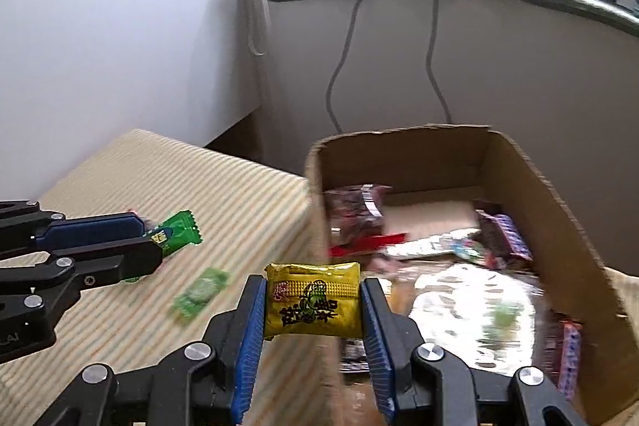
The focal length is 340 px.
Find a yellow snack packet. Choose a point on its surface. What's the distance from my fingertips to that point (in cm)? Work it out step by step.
Where the fingertips would meet: pixel (312, 294), depth ≈ 12.9 cm
Yellow snack packet: pixel (308, 299), depth ≈ 10.6 cm
Forward = object depth - fingertip depth = 10.6 - 12.9 = -2.3 cm
Right of the fingertips ≈ -0.2 cm
Down from the fingertips ≈ -0.5 cm
Total distance = √(forward² + right² + down²) = √((-2.3)² + (-0.2)² + (-0.5)²) = 2.4 cm
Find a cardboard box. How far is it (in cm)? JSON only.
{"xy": [435, 168], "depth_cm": 29.5}
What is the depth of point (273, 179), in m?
0.341
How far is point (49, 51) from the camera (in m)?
0.328
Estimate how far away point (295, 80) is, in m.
0.641
